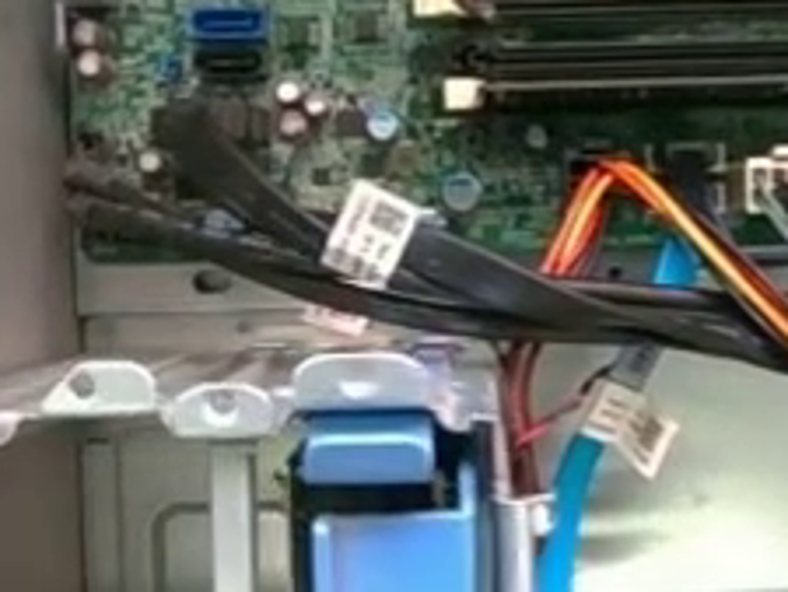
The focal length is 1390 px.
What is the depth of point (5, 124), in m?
0.273
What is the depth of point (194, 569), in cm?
33.6
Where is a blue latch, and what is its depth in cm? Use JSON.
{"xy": [394, 569], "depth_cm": 18.1}
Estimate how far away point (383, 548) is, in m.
0.181
